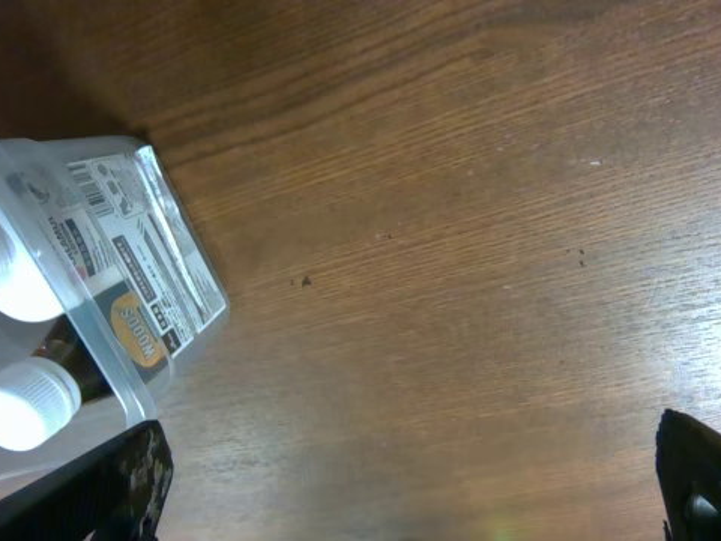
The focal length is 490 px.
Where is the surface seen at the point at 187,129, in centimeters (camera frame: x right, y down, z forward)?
(-8.7, -7.1, 25.3)

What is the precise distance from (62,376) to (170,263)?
0.220 feet

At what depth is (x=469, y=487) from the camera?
0.966 feet

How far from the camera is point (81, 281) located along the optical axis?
0.608ft

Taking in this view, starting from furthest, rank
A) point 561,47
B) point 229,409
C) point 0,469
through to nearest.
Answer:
point 229,409 → point 0,469 → point 561,47

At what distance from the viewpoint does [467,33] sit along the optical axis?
0.679 ft

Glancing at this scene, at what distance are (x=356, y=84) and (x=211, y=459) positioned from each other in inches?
10.14

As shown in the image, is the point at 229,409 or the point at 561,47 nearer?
the point at 561,47

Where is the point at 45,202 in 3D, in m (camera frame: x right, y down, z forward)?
(-0.113, -0.025, 0.182)

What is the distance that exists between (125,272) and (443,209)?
0.145 m

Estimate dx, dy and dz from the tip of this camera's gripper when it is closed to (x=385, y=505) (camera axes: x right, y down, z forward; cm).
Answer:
(1.0, 11.8, 22.0)

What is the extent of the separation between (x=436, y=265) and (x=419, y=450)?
12.0cm

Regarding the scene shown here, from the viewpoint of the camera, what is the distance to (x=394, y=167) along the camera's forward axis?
23.5 cm

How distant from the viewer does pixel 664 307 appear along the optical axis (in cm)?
22.9

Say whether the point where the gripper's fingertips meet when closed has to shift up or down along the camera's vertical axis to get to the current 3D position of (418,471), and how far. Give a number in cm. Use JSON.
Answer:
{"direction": "down", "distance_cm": 8.9}

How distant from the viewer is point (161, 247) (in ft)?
0.781

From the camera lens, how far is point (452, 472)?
293 mm

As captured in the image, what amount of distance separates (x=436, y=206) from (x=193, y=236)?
130 millimetres

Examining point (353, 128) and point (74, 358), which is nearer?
point (74, 358)

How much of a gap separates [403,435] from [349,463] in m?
0.043

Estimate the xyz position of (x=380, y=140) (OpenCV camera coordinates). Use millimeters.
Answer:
(10, -62, 232)

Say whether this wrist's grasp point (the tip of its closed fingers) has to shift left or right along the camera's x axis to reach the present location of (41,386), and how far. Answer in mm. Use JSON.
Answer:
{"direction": "left", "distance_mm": 124}

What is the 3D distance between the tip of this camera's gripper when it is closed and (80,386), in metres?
0.160

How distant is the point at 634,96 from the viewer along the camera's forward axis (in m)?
0.200

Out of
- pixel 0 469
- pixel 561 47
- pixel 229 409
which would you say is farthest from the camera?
pixel 229 409

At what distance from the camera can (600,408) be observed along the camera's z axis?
25.6 centimetres

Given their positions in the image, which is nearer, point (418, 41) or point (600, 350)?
point (418, 41)
